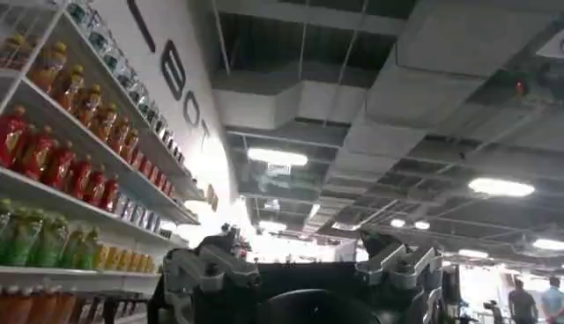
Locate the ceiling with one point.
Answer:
[397, 106]

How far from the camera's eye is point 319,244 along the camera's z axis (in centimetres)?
325.1
